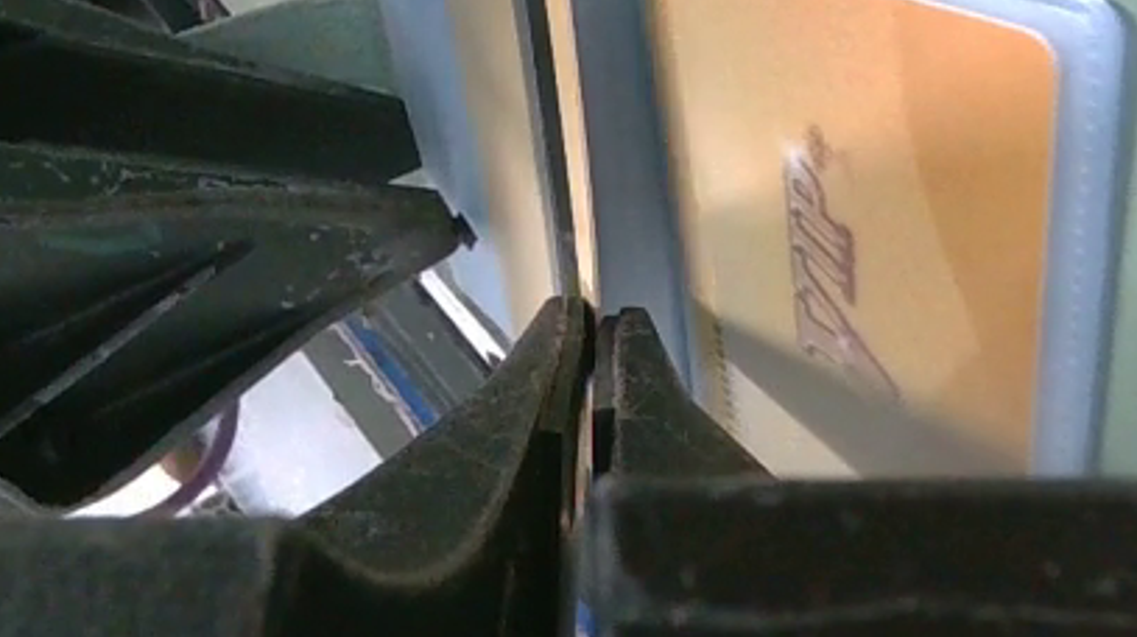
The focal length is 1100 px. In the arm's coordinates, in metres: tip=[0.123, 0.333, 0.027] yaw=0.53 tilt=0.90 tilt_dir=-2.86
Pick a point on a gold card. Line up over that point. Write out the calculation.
Gold card: pixel (861, 132)
Spot straight below the gripper: (678, 279)
Gap right in the picture ~ 0.028 m
Gap up in the picture ~ 0.042 m
Picture right, in the arm's axes = (cos(yaw), sin(yaw)) = (cos(0.53), sin(0.53)) = (0.863, 0.506)
Picture up, in the arm's axes = (-sin(yaw), cos(yaw)) = (-0.506, 0.863)
Move = gap right * picture right + gap up * picture up = 0.028 * (0.863, 0.506) + 0.042 * (-0.506, 0.863) = (0.003, 0.050) m
Goal = tip + move = (0.123, 0.333) + (0.003, 0.050) = (0.126, 0.383) m
Length of the move = sqrt(0.003**2 + 0.050**2) = 0.050 m
Lined up to begin with (within 0.02 m)? 0.050 >= 0.02, so no
